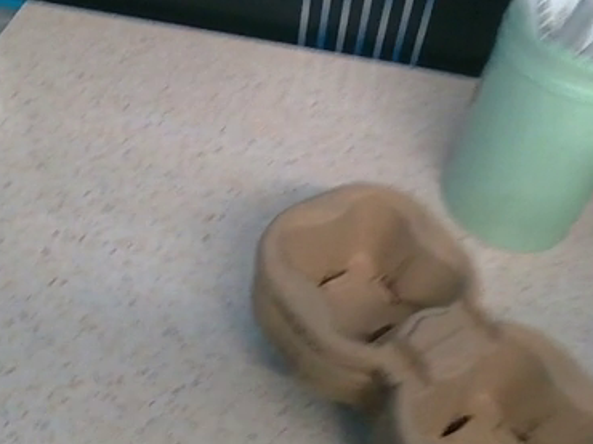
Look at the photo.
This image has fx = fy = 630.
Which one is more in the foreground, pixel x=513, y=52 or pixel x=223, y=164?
Pretty sure it's pixel x=513, y=52.
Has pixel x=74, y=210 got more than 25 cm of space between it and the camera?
yes
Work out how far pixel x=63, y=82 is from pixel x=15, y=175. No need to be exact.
It's about 11 cm.
